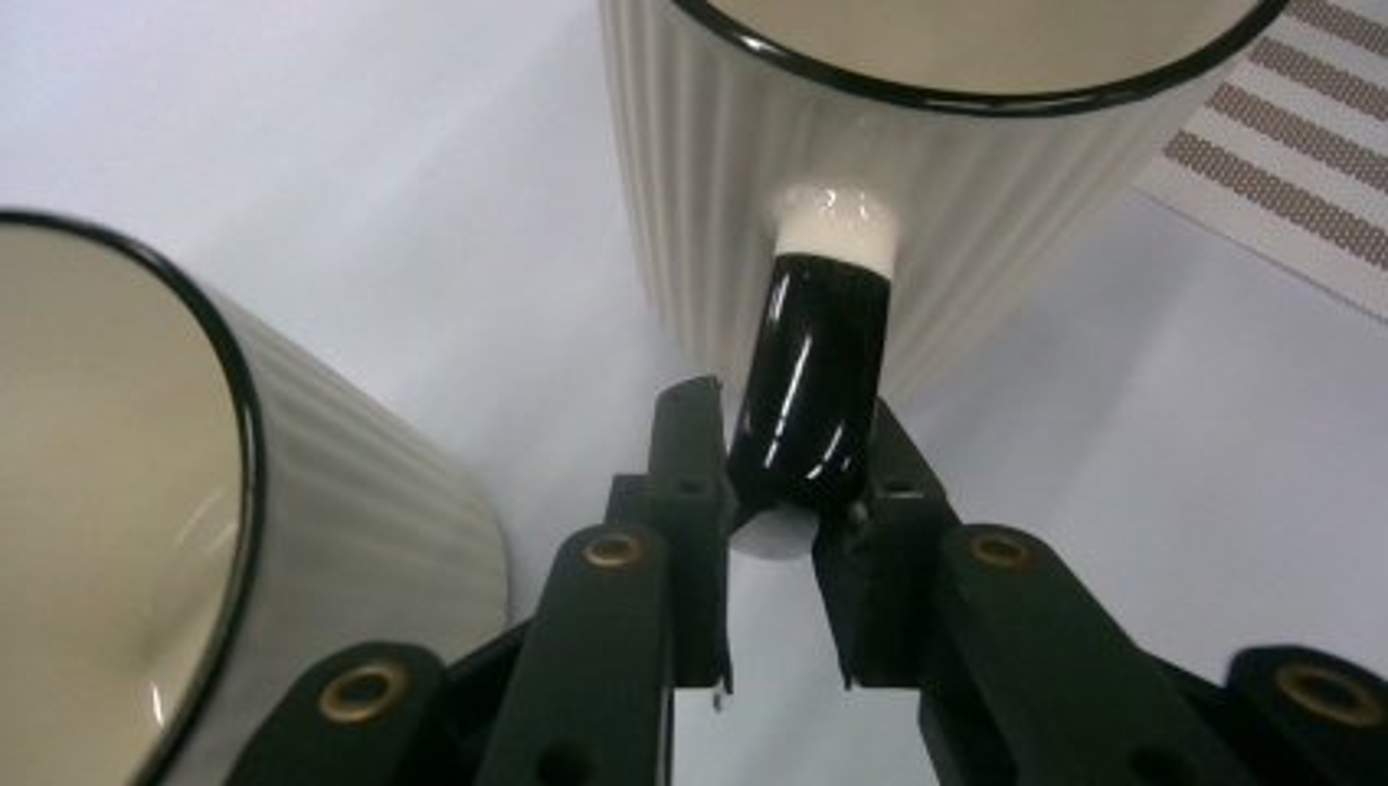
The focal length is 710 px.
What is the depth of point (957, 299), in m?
0.107
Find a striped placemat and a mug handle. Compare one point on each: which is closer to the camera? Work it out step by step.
Striped placemat: pixel (1268, 171), depth: about 19.3 cm
Mug handle: pixel (803, 430), depth: about 7.0 cm
Compare the depths: 7.0 < 19.3
Closer: mug handle
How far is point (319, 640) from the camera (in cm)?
8.7
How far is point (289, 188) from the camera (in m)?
0.209
